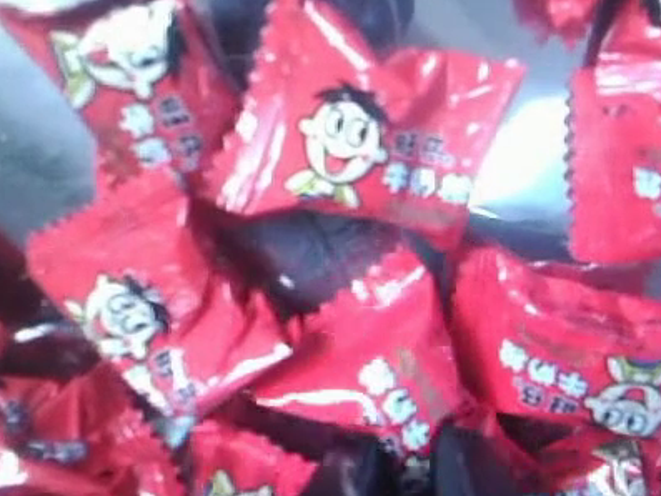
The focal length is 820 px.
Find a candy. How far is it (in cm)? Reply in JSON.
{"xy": [347, 132], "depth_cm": 10.8}
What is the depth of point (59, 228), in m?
0.106
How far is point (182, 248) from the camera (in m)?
0.104
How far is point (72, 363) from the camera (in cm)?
12.4
